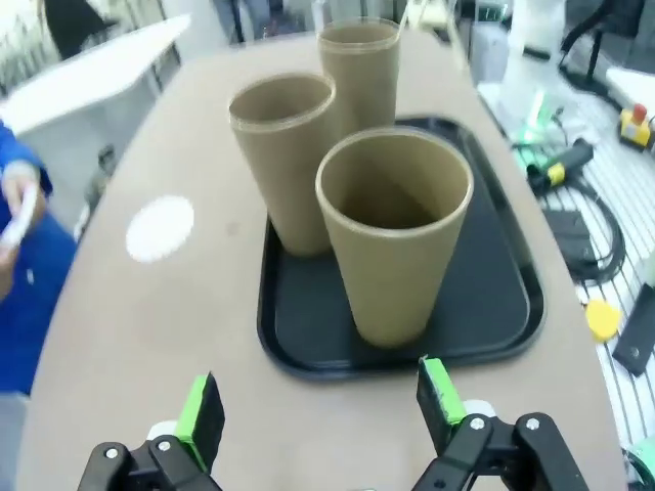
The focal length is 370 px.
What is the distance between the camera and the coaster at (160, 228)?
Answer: about 43.3 cm
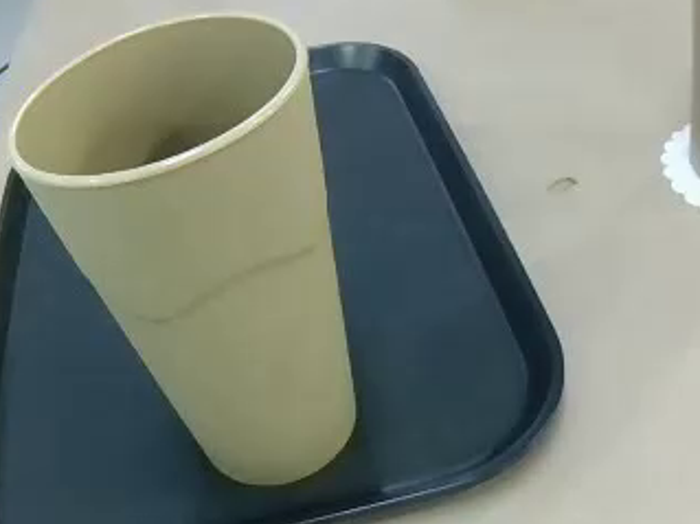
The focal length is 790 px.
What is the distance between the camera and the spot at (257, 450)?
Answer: about 27.9 cm
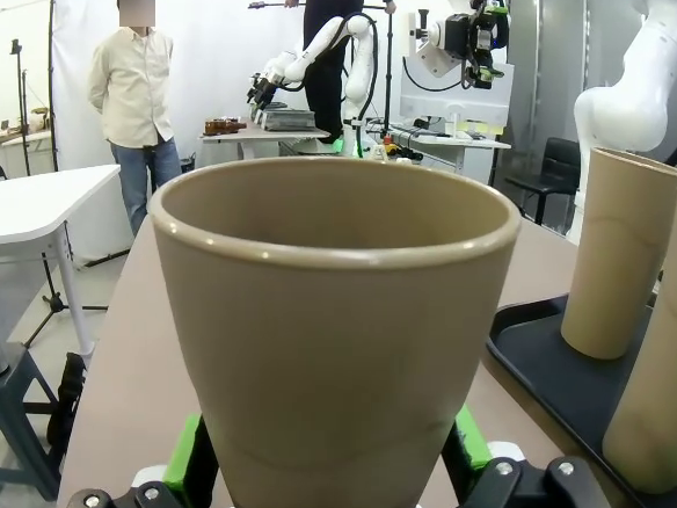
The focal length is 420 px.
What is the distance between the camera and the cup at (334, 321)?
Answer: about 5.8 cm
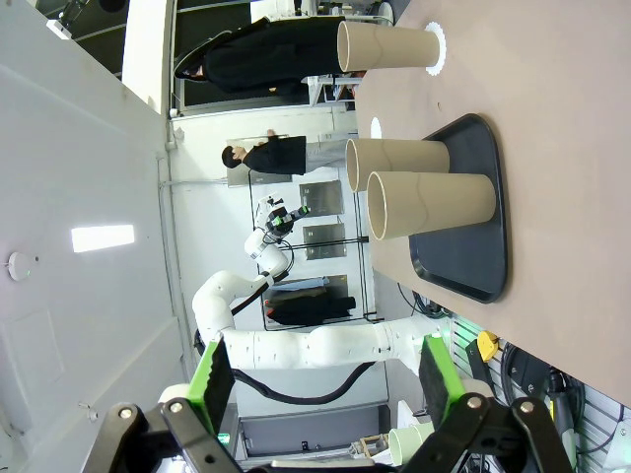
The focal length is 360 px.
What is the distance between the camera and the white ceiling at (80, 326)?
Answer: about 221.9 cm
